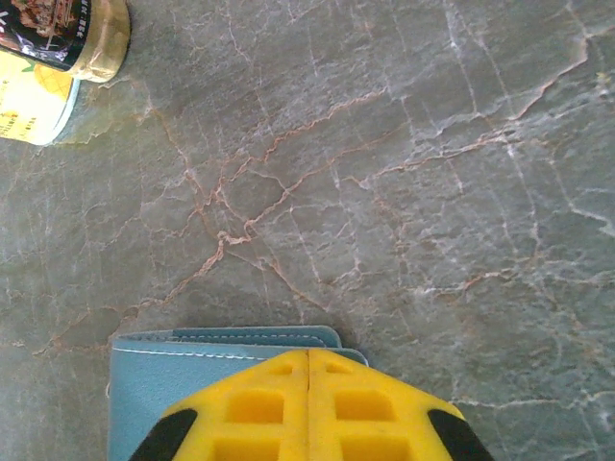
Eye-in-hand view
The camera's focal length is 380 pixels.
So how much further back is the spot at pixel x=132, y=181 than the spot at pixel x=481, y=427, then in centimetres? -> About 7.1 cm.
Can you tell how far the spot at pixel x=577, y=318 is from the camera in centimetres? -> About 7.3 cm.
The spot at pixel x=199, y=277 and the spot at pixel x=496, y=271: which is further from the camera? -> The spot at pixel x=199, y=277.
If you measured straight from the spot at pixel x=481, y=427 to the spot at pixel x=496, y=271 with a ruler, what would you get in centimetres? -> About 3.5 cm.
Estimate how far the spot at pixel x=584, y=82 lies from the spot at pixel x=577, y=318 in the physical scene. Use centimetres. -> About 4.7 cm.
